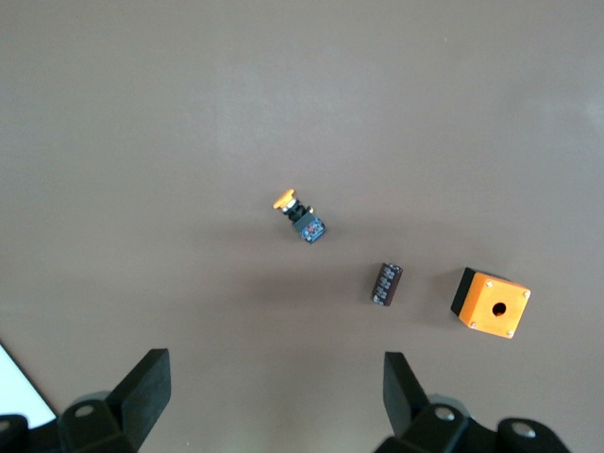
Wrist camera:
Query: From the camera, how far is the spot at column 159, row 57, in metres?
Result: ~0.508 m.
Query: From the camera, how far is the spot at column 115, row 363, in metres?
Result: ~0.591 m.
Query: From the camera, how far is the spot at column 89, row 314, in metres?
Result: ~0.574 m.
